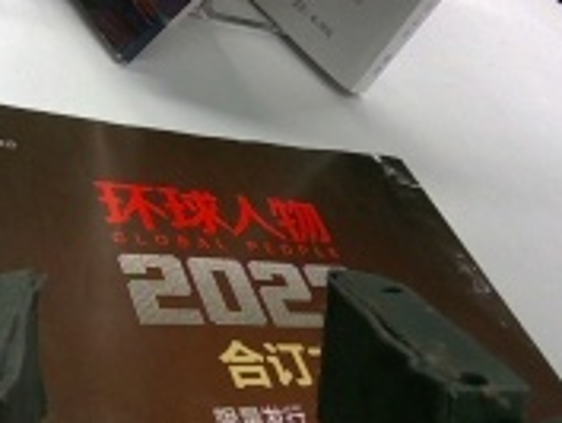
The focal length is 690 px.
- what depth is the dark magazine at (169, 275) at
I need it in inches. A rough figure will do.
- 7 inches, roughly.
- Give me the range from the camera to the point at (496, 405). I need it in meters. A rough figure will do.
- Looks like 0.07 meters.
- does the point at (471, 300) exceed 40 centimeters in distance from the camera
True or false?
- False.
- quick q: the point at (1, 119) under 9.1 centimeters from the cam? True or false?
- False.
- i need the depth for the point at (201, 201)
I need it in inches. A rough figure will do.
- 8 inches, roughly.
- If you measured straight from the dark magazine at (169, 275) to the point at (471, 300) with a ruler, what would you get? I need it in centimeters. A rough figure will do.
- Around 12 centimeters, point to point.
